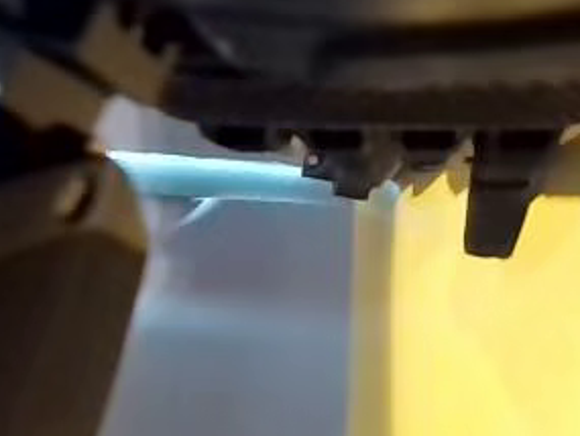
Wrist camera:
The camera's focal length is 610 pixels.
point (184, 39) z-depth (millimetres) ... 59
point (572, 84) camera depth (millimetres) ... 62
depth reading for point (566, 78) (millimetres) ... 58
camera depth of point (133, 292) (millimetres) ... 69
